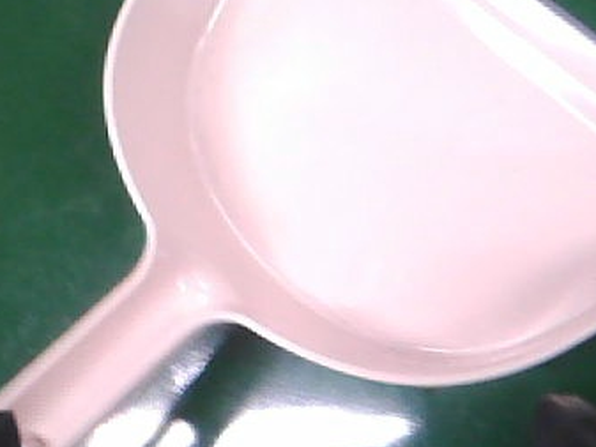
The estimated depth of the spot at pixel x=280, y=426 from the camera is 34.2 centimeters.
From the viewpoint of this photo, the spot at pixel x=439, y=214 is 33.8 centimeters away.
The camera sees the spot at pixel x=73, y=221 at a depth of 38.1 centimeters.
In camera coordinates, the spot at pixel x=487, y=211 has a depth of 33.4 centimeters.
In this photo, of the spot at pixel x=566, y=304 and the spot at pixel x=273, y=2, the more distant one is the spot at pixel x=273, y=2.
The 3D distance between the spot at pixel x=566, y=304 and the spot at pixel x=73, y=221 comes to 20.8 centimeters.
